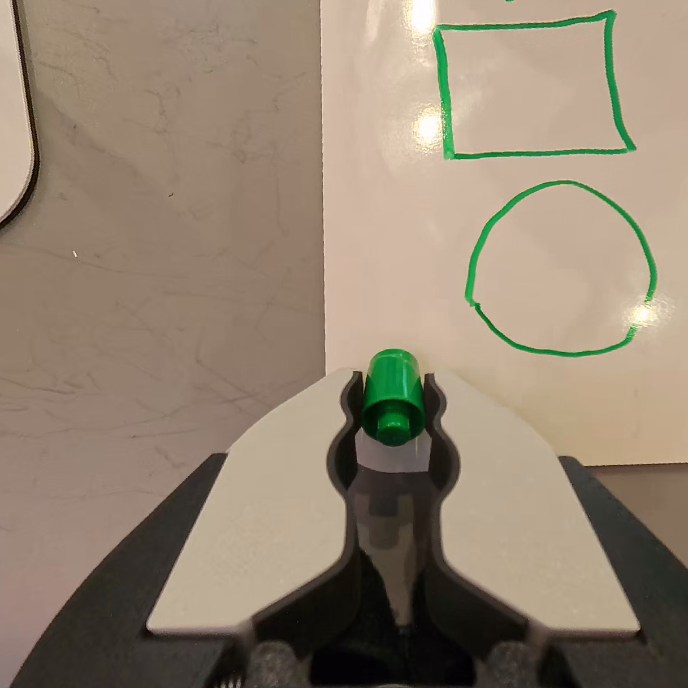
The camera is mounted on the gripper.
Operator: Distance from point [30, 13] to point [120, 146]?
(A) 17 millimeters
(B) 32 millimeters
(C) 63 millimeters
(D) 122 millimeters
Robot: C
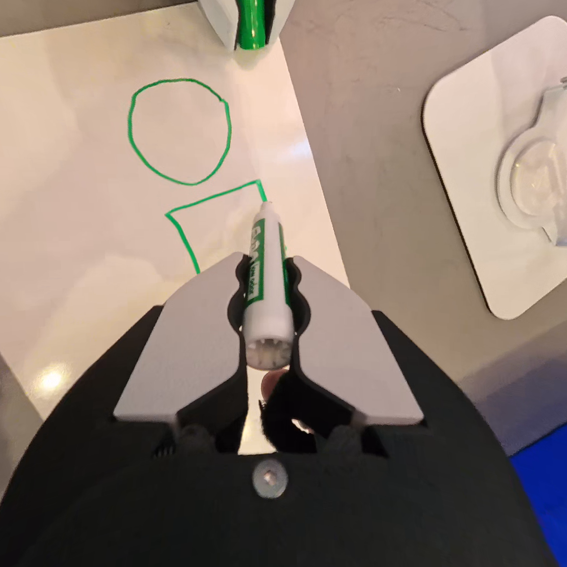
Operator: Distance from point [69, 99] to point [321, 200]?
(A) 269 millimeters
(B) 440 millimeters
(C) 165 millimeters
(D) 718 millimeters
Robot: C
